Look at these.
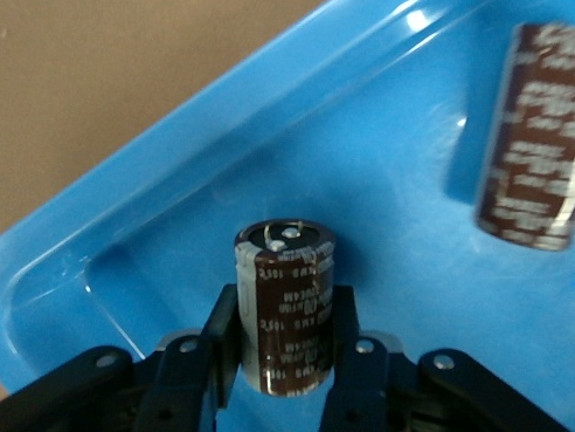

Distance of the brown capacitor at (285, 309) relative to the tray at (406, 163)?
My estimate is 6.2 centimetres.
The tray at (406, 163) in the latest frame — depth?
The tray at (406, 163) in the latest frame sits about 15.2 centimetres away.
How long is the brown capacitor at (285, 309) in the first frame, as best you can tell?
I'd say 5.2 centimetres.
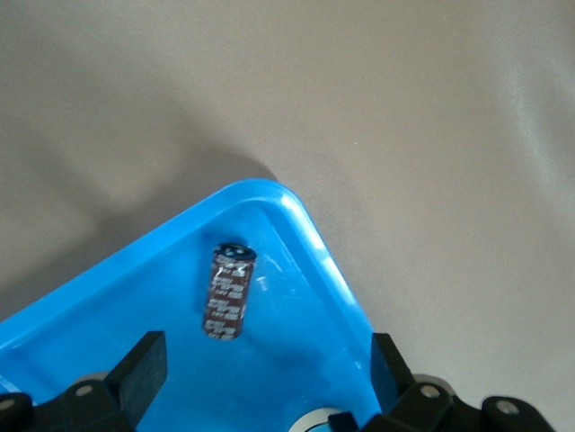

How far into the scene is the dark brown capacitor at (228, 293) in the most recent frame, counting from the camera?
Depth: 22.8 centimetres.
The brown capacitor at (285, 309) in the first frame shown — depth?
Close to 12.6 centimetres.
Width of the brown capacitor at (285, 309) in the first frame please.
Best guess: 2.8 centimetres.
